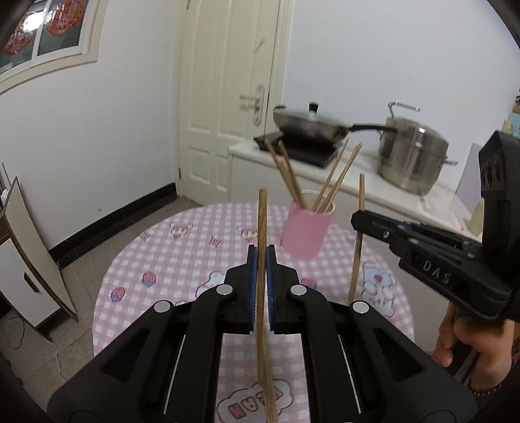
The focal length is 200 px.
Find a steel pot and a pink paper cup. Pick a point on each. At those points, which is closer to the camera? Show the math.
Steel pot: at (412, 156), depth ≈ 51.3 cm
Pink paper cup: at (305, 226), depth ≈ 33.6 cm
Compare the depths: 33.6 < 51.3
Closer to the camera: pink paper cup
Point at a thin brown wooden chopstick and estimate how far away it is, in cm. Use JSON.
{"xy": [329, 200], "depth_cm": 35.9}
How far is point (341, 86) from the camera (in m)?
0.819
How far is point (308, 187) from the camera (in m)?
0.606
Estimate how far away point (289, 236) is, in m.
0.372
